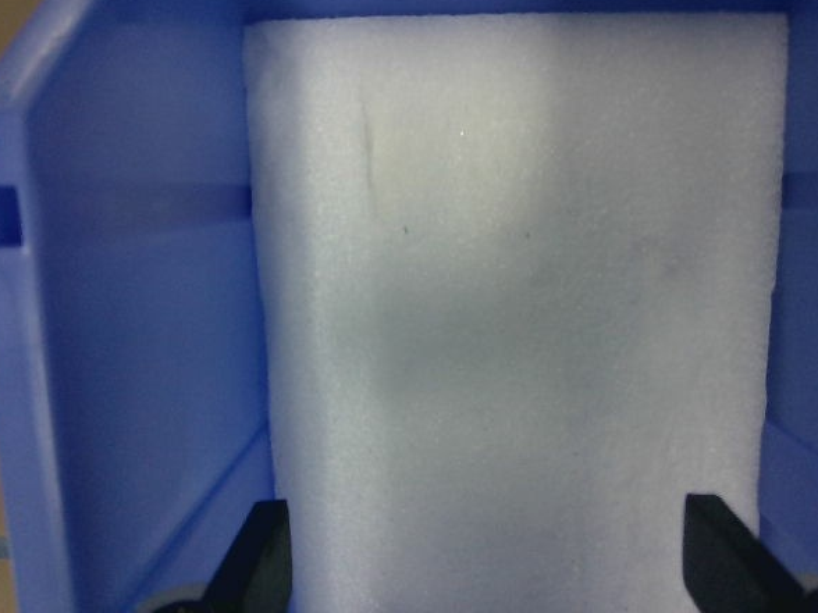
Q: How far must the arm move sideways so the gripper is aligned with the blue plastic bin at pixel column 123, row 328?
[a] 8 cm left
[b] 8 cm right
A: a
Q: The blue plastic bin — depth?
[a] 14 cm
[b] 9 cm
A: a
Q: my fingertips and the foam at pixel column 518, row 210: how far apart?
[a] 16 cm
[b] 10 cm
[c] 25 cm
A: b
